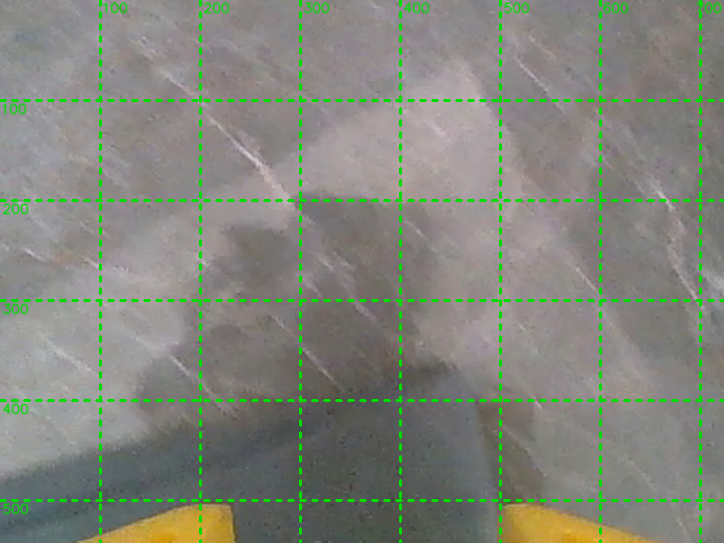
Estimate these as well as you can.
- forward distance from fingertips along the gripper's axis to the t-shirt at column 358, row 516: 0.017 m.
